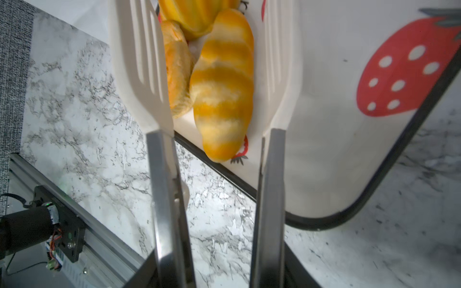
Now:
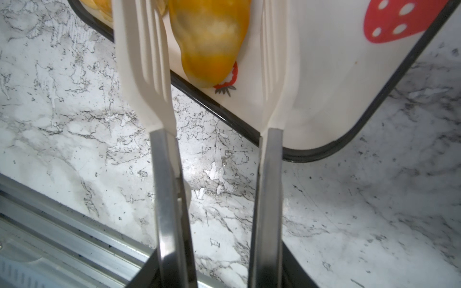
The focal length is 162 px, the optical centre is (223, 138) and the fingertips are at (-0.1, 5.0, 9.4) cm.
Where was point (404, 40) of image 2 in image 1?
[400, 115]
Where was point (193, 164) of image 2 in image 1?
[217, 219]
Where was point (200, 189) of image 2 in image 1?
[223, 243]
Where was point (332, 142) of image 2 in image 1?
[341, 211]
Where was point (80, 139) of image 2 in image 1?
[138, 193]
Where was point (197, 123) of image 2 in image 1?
[219, 184]
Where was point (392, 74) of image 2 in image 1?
[394, 143]
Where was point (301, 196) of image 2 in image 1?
[320, 262]
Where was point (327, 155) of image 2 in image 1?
[342, 222]
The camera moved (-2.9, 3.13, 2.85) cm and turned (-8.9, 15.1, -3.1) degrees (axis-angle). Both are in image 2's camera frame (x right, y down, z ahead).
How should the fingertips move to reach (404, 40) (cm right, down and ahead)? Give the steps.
Match in image 1: (400, 115)
Lens distortion: small
With the camera's turn undone = (400, 115) rotated by (8.9, -15.1, 3.1) degrees = (330, 103)
Parallax in x = 330 - 404 = -74 px
Pixels from centre = 330 - 223 = 107 px
Depth = (focal length * move right - pixels from centre * move ahead) / parallax = (162 * (-2.9) - 107 * 2.85) / (-74) = (-469.8 - 304.95) / (-74) = -774.75 / (-74) = 10.5 cm
Right of the camera: about 11.8 cm
Down from the camera: about -6.0 cm
Offset = (right, down, depth) - fingertips = (11.8, -6.0, 10.5) - (-0.1, 5.0, 9.4) = (11.9, -11.0, 1.1) cm
Between the fingers? no
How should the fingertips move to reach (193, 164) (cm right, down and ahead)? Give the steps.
Match in image 1: (217, 219)
Lens distortion: small, but non-square pixels can throw off triangulation
Depth: about 15.0 cm
Right of the camera: about -2.8 cm
Down from the camera: about 2.2 cm
Offset = (right, down, depth) - fingertips = (-2.8, 2.2, 15.0) - (-0.1, 5.0, 9.4) = (-2.7, -2.8, 5.6) cm
Between the fingers? no
